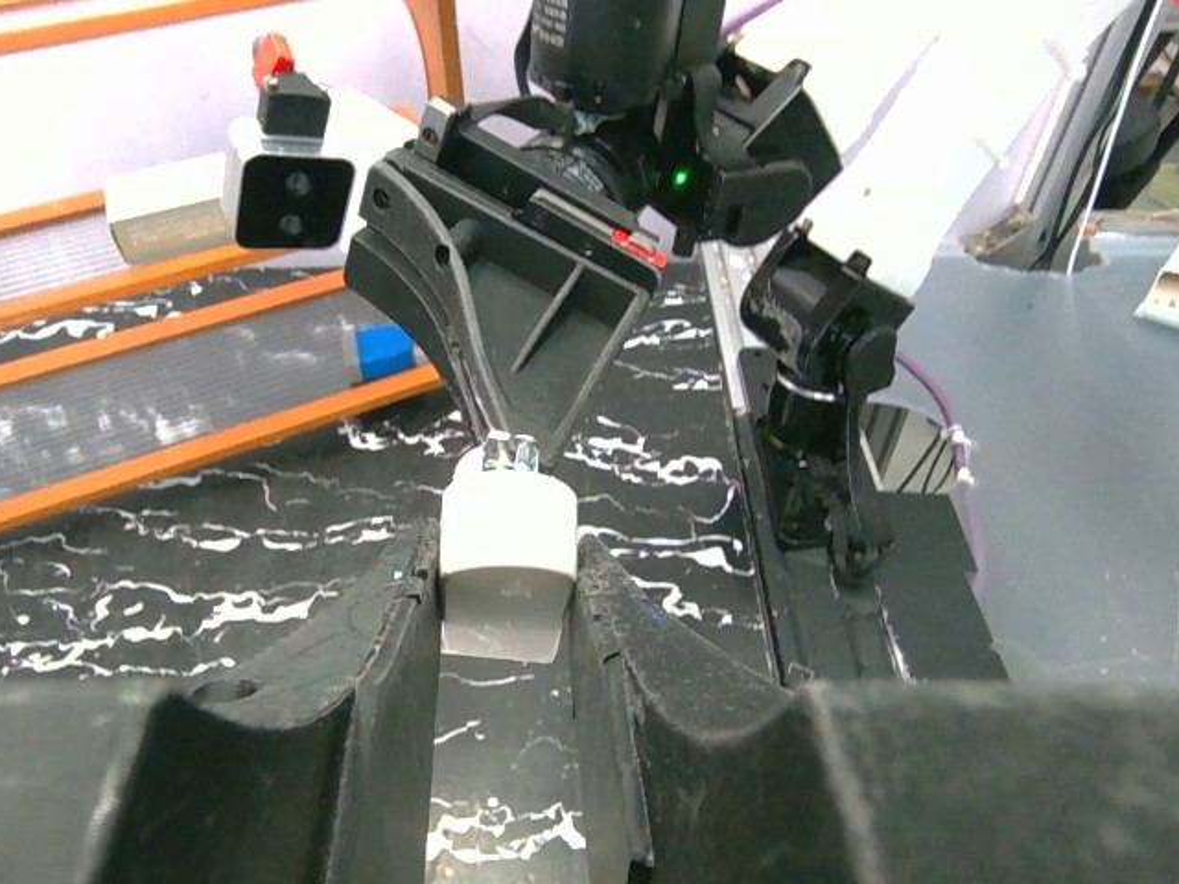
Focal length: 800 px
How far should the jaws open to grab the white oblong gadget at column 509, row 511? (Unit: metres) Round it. around 0.02 m
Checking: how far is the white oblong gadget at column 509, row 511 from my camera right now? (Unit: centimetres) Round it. around 12 cm
